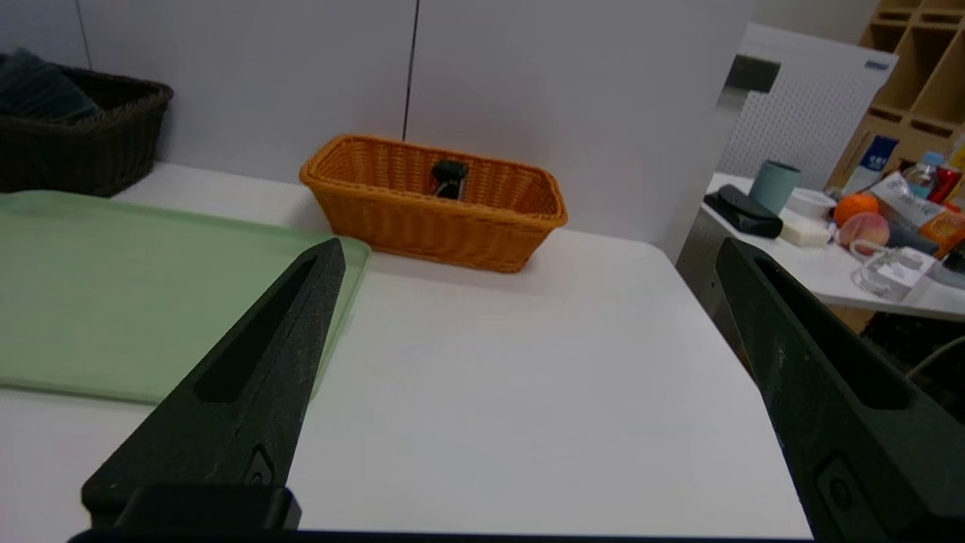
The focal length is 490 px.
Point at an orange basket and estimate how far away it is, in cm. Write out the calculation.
Position in the image: (423, 219)
Opposite edges: (299, 179), (558, 227)
Span in pixels = √((558 − 299)² + (227 − 179)²) = 263 px
Physical span ≈ 27.1 cm
Depth = focal length × physical span / span in pixels = 490 × 27.1 / 263 = 50.5 cm
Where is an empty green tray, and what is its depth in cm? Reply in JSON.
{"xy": [113, 286], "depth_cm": 41.9}
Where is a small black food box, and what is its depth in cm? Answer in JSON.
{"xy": [449, 179], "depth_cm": 58.7}
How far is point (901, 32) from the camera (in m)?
2.00
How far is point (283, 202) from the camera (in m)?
0.63
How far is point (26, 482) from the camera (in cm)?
27.0
